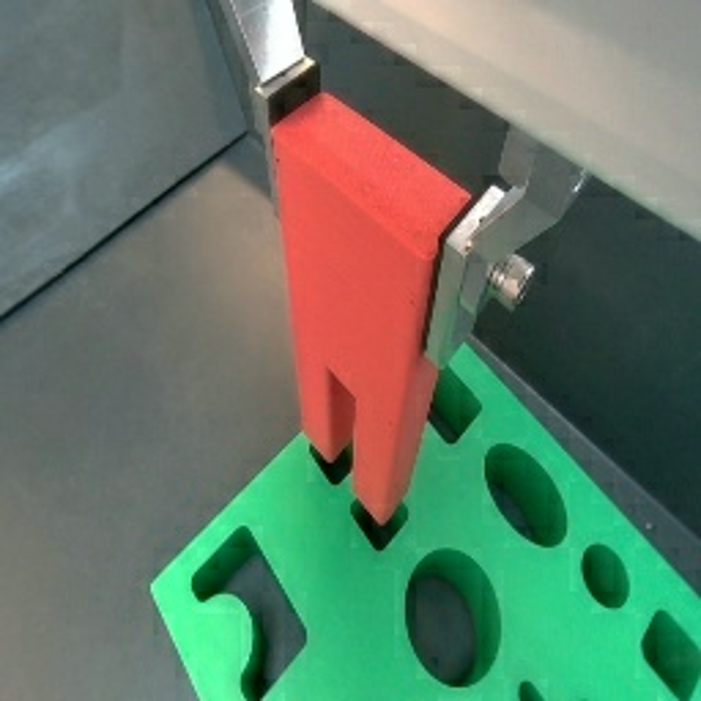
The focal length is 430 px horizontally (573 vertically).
Question: Estimate the camera's range to point <565, 291>.
Answer: 30.3 centimeters.

Question: Tell me the distance between point <436, 165> and point <297, 622>.
Answer: 26.9 centimeters.

Question: Need depth of point <64, 612> from the camera.
Answer: 27.3 centimeters.

